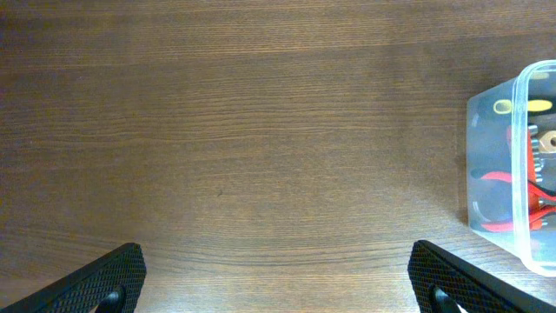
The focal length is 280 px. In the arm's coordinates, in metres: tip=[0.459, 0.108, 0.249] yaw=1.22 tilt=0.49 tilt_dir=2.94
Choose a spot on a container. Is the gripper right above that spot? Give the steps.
Container: pixel (512, 111)
Spot straight below the gripper: (293, 189)
Gap right in the picture ≈ 0.194 m
Gap up in the picture ≈ 0.079 m
Picture right, in the arm's axes = (cos(yaw), sin(yaw)) = (cos(1.22), sin(1.22)) = (0.344, 0.939)
Picture up, in the arm's axes = (-sin(yaw), cos(yaw)) = (-0.939, 0.344)
Move = gap right * picture right + gap up * picture up = 0.194 * (0.344, 0.939) + 0.079 * (-0.939, 0.344) = (-0.007, 0.209) m
Target = tip + move = (0.459, 0.108) + (-0.007, 0.209) = (0.452, 0.317) m
Length of the move = sqrt((-0.007)^2 + 0.209^2) = 0.209 m
Lined up (within 0.02 m)? 0.209 >= 0.02, so no
